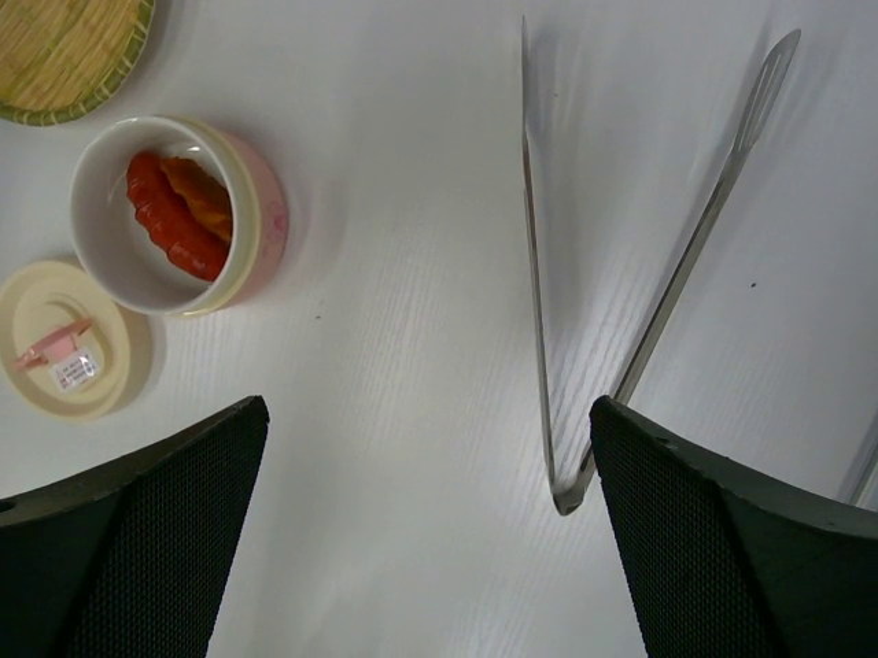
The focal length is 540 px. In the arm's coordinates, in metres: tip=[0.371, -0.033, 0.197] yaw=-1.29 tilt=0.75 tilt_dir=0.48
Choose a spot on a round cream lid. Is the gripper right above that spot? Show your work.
Round cream lid: at (50, 295)
Where the gripper would land: (483, 326)
Gap right in the image: about -0.299 m
Gap up in the image: about 0.014 m
Image right, in the arm's axes = (cos(yaw), sin(yaw)) = (cos(-1.29), sin(-1.29)) = (0.277, -0.961)
Image up, in the arm's axes = (-sin(yaw), cos(yaw)) = (0.961, 0.277)
Move = gap right * image right + gap up * image up = -0.299 * (0.277, -0.961) + 0.014 * (0.961, 0.277) = (-0.069, 0.291) m
Target = tip + move = (0.371, -0.033) + (-0.069, 0.291) = (0.302, 0.258) m
Length of the move = sqrt((-0.069)^2 + 0.291^2) = 0.299 m
Lined up (within 0.02 m)? 0.299 >= 0.02, so no
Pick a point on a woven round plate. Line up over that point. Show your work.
Woven round plate: at (69, 51)
Where the gripper would land: (483, 326)
Gap right in the image: about -0.262 m
Gap up in the image: about 0.169 m
Image right, in the arm's axes = (cos(yaw), sin(yaw)) = (cos(-1.29), sin(-1.29)) = (0.277, -0.961)
Image up, in the arm's axes = (-sin(yaw), cos(yaw)) = (0.961, 0.277)
Move = gap right * image right + gap up * image up = -0.262 * (0.277, -0.961) + 0.169 * (0.961, 0.277) = (0.090, 0.299) m
Target = tip + move = (0.371, -0.033) + (0.090, 0.299) = (0.461, 0.266) m
Length of the move = sqrt(0.090^2 + 0.299^2) = 0.312 m
Lined up before moving (within 0.02 m)? 0.312 >= 0.02, so no
